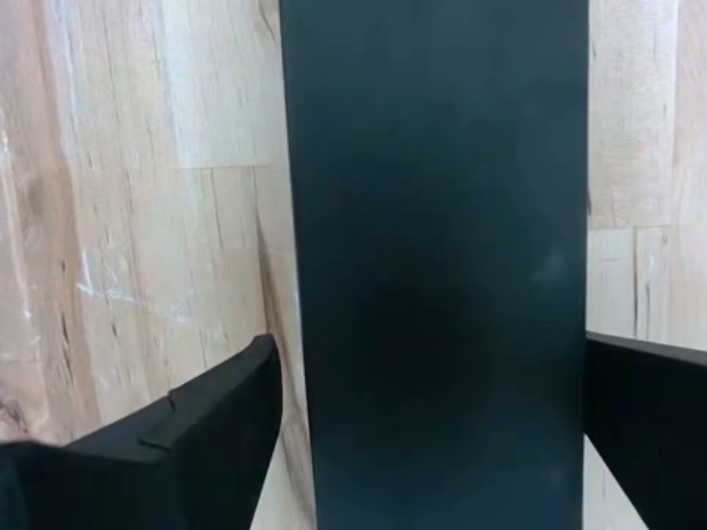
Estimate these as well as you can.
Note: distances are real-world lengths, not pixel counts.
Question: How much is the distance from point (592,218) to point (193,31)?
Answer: It's about 118 mm.

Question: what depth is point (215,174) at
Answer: The depth is 131 mm.

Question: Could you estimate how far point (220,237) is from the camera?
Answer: Point (220,237) sits about 133 mm away.

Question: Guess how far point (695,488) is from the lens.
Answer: The depth is 67 mm.

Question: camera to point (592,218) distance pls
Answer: 129 mm or so.

